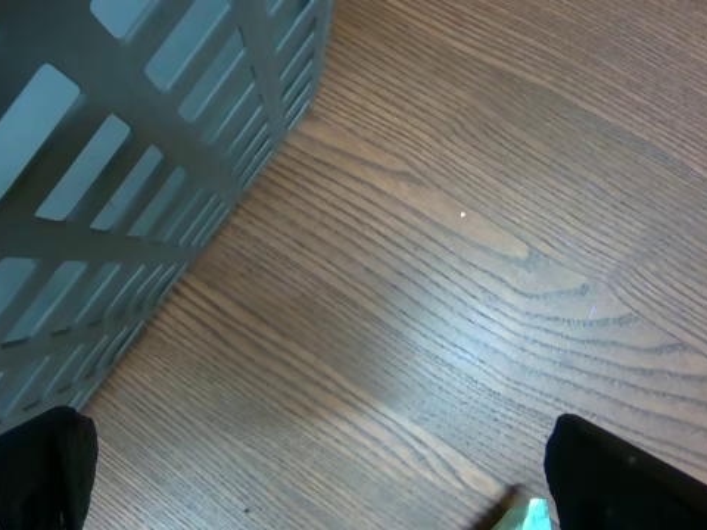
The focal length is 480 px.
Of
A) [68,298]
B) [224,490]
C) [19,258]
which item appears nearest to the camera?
[19,258]

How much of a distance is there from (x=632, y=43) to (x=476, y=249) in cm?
15.5

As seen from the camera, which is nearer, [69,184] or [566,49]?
[69,184]

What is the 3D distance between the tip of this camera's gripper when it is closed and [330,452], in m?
0.197

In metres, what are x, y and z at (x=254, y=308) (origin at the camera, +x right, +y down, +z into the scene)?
(-0.059, 0.026, 0.280)

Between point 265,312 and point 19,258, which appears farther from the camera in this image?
point 265,312

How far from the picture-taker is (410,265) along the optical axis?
0.284 meters

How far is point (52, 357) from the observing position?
16.9 cm

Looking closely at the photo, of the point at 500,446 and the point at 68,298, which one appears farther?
the point at 500,446

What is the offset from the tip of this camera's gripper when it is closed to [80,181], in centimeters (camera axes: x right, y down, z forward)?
(-6.0, -5.5, 1.9)

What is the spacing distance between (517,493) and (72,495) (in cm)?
25.4

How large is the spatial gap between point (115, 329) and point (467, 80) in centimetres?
24.2

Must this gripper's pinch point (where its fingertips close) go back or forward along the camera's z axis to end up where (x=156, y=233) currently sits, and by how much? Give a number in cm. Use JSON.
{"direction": "forward", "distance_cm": 9.4}

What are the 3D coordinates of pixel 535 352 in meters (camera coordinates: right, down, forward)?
(0.104, 0.050, 0.282)

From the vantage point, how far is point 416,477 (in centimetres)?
27.7

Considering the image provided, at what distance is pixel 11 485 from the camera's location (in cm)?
7.0

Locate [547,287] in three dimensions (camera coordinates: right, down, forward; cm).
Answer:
(11.1, 1.3, 28.5)

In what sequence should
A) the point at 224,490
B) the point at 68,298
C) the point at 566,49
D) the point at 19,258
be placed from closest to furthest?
the point at 19,258
the point at 68,298
the point at 224,490
the point at 566,49

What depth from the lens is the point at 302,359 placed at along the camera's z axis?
10.98 inches

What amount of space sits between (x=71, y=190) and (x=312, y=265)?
0.176m

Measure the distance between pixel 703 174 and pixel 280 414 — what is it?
0.282m

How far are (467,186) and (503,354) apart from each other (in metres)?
0.099

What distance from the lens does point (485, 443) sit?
0.279 m

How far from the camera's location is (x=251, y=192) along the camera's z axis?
28.5cm

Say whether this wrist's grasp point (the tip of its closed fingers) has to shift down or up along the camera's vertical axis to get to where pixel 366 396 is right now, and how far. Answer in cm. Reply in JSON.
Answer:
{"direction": "down", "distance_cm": 4.2}

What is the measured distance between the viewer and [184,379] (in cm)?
27.7

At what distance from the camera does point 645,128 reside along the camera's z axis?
293mm
